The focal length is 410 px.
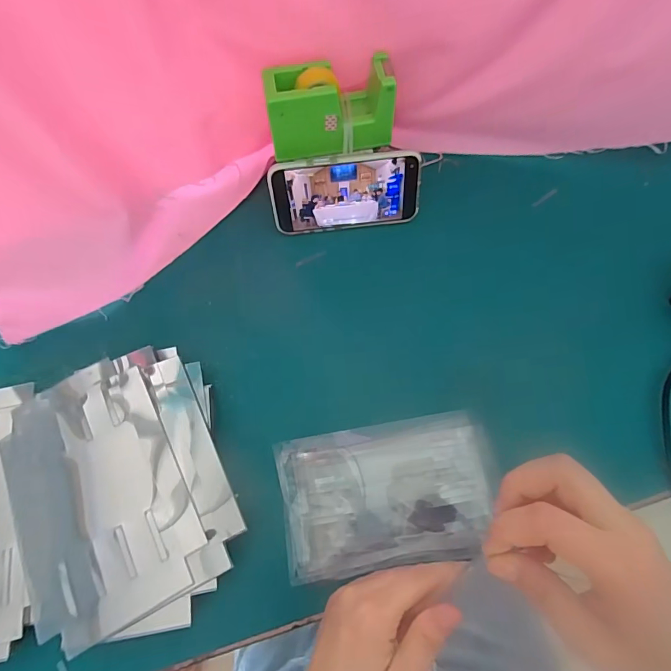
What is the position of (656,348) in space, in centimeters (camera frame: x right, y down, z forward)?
(32.6, 1.4, 41.7)

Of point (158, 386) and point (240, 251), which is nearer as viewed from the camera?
point (158, 386)

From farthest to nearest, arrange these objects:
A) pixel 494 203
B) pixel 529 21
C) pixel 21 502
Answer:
pixel 494 203 > pixel 529 21 > pixel 21 502

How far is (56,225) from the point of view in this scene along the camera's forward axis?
0.413 meters

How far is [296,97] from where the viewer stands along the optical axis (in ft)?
1.301

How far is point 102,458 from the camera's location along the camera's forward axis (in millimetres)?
345

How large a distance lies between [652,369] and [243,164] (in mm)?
507

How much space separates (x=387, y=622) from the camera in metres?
0.236

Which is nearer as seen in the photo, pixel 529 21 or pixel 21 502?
pixel 21 502

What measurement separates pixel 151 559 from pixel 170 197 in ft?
1.198

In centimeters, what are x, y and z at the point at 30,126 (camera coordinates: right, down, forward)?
(-27.6, -18.9, 37.1)

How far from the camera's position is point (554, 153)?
1.652 ft

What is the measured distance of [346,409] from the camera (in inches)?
20.54

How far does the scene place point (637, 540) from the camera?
0.621ft

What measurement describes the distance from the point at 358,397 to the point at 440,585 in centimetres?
28.8

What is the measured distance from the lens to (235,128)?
0.460 m

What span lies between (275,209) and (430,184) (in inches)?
7.82

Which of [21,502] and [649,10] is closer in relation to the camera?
[21,502]

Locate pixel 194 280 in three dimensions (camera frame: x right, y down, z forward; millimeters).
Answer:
(-160, -62, 463)

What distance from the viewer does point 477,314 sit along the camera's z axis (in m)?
0.506

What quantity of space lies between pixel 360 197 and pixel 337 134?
0.221ft

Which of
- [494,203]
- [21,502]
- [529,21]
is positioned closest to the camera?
[21,502]

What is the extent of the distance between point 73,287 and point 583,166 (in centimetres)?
60.2
